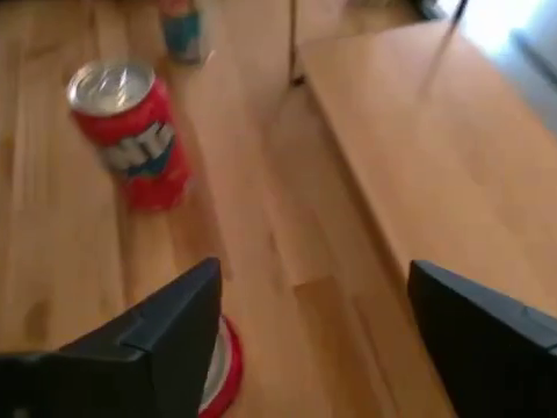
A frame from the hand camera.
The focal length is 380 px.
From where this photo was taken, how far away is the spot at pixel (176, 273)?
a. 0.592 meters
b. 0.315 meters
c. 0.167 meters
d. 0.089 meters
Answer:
b.
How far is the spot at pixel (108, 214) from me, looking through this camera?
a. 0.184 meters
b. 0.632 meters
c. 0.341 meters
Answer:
c.
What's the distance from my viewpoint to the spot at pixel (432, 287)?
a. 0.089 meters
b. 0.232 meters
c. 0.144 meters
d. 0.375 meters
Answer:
a.
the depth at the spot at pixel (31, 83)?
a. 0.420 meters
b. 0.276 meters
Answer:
a.
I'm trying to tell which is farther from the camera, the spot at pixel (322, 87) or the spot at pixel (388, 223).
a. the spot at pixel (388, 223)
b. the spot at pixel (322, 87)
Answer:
b.
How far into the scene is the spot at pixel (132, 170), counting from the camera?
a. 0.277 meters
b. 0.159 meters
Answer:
a.
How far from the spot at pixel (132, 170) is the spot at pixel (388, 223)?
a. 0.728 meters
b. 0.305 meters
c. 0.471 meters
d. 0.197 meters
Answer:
d.
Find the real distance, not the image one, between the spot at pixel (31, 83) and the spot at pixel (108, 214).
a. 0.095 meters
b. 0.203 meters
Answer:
b.
